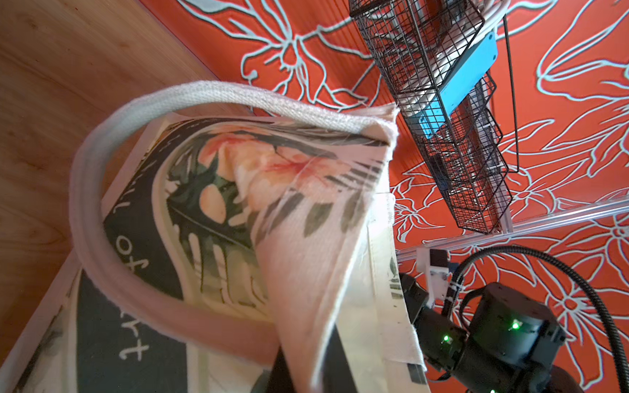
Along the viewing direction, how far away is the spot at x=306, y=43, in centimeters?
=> 43.1
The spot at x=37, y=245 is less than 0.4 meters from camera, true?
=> Yes.
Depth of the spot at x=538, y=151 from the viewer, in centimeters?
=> 61.8
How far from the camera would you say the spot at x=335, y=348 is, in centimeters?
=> 7.2
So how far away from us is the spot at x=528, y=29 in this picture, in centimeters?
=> 40.9
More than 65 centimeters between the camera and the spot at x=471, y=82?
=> No.
